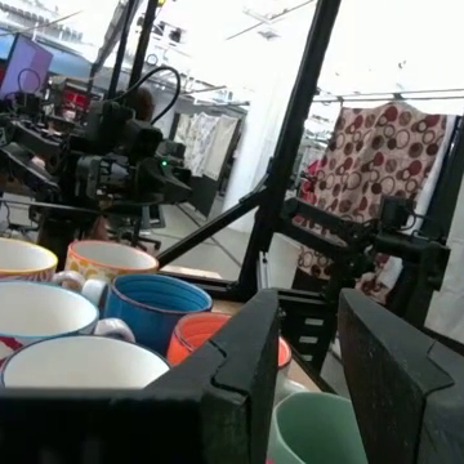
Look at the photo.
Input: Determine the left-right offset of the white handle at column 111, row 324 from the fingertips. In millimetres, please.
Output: Left: 127 millimetres.
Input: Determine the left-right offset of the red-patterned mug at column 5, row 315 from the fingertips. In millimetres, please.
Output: Left: 175 millimetres.
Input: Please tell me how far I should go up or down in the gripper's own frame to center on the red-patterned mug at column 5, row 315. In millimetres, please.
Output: Down: 76 millimetres.
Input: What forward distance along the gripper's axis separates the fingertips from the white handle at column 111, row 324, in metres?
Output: 0.159 metres.
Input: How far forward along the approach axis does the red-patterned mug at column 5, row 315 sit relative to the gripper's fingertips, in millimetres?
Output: 123 millimetres.
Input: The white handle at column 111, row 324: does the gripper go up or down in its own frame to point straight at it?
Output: Down.
